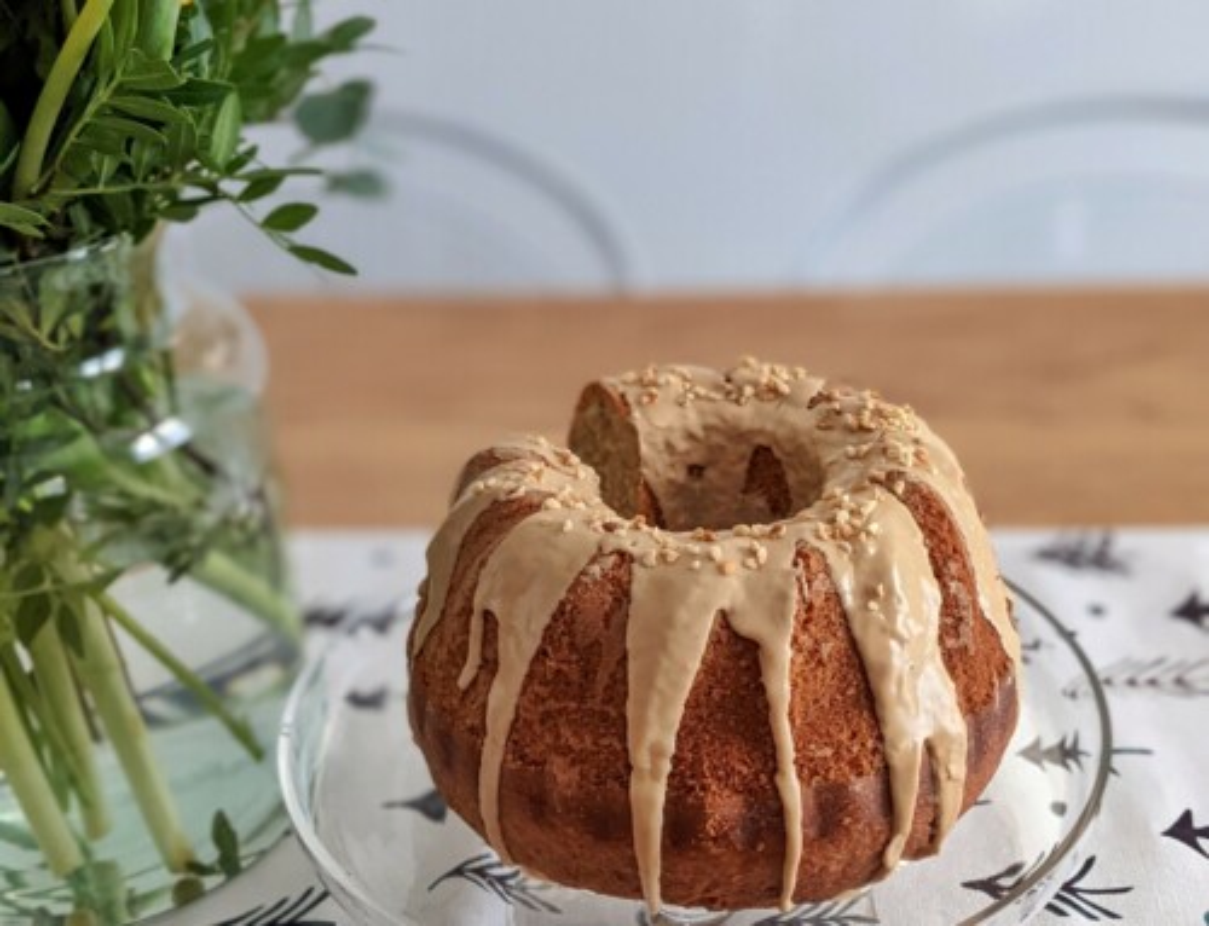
<question>Of the plant stem at pixel [129, 736] and the bundt cake, which is a longer way from the camera?
A. the plant stem
B. the bundt cake</question>
<answer>A.</answer>
<question>Say the depth of the green leaf at pixel [148, 110].
A. 0.940 m
B. 1.585 m</question>
<answer>A.</answer>
<question>the bundt cake, width
A. 0.129 m
B. 0.209 m</question>
<answer>B.</answer>
